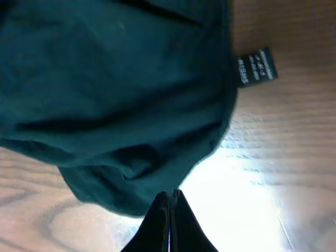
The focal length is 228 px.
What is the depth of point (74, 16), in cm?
17.0
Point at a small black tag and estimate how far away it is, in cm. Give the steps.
Position in the image: (256, 67)
Endpoints: (238, 71), (273, 62)
Size in the image = sqrt((273 - 238)^2 + (71 - 62)^2) = 36 px
Actual size: about 2.2 cm
Distance = focal length * actual size / size in the image = 228 * 2.2 / 36 = 13.9 cm
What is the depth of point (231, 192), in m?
0.17
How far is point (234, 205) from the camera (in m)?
0.17
